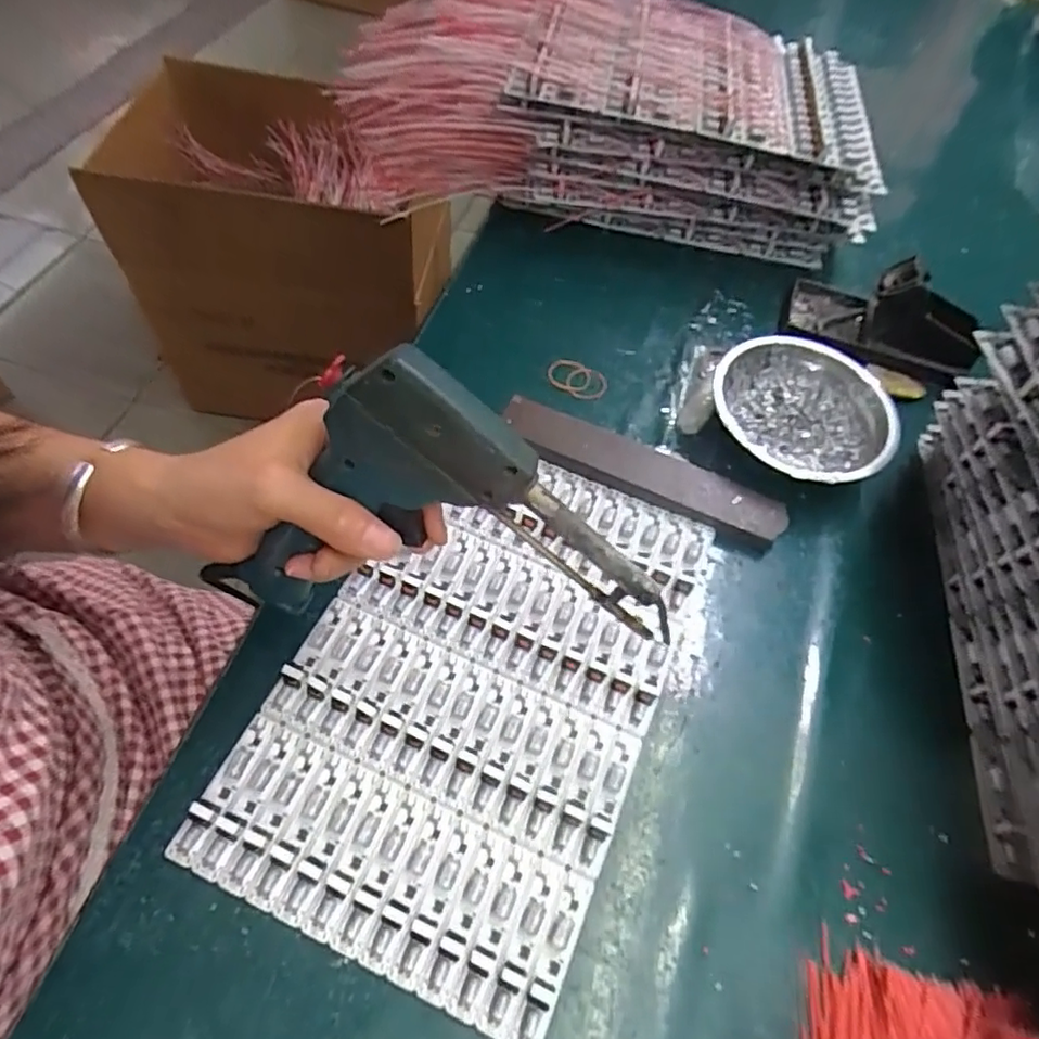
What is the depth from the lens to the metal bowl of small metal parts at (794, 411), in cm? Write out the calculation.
Edges: (714, 409), (896, 409)
Real size parallel to the image plane ≈ 12.9 cm
Size in pixels = 896 - 714 = 182 px
Focal length ≈ 660 px
Depth = focal length * real size / size in pixels = 660 * 12.9 / 182 = 46.8 cm
